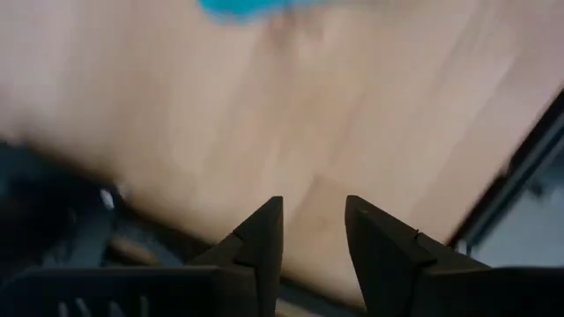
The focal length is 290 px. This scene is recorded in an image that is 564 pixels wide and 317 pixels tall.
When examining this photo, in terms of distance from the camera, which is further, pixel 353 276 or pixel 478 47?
pixel 353 276

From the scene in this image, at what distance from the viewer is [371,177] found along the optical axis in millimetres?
253

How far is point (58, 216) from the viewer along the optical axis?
0.802 feet

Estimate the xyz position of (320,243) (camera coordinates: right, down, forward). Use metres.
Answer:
(0.035, 0.080, 0.278)

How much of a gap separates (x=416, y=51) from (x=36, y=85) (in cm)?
31.5

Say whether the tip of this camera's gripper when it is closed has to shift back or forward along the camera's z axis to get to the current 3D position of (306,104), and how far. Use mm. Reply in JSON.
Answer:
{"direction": "forward", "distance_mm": 125}

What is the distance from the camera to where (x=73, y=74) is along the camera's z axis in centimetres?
23.6

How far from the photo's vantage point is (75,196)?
0.818 feet

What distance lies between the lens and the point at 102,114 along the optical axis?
24.6cm

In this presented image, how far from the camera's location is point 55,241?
25.2 cm

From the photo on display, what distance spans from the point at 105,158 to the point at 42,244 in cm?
8.6

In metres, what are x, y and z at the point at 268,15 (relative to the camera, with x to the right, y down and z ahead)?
(-0.012, -0.111, 0.215)

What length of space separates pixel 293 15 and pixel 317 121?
0.084 meters

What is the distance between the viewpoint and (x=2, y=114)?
251 millimetres

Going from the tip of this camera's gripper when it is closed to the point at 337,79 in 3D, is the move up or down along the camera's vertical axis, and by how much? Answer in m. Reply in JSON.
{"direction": "up", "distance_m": 0.084}

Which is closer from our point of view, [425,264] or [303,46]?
[425,264]

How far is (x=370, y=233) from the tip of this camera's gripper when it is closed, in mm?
34

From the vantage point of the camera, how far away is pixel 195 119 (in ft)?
0.800

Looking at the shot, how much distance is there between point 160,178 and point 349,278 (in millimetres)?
210

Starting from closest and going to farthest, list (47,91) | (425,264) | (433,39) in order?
(425,264), (433,39), (47,91)

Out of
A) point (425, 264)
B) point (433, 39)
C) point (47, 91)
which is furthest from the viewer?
point (47, 91)

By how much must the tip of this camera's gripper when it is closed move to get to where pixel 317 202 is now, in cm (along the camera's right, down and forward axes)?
(2.0, 1.9, 15.4)

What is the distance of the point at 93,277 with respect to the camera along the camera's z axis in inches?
1.38

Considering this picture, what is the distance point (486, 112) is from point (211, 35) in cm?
22.9

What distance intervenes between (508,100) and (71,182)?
1.225 feet

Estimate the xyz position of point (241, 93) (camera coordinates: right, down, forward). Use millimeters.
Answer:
(-35, -56, 235)
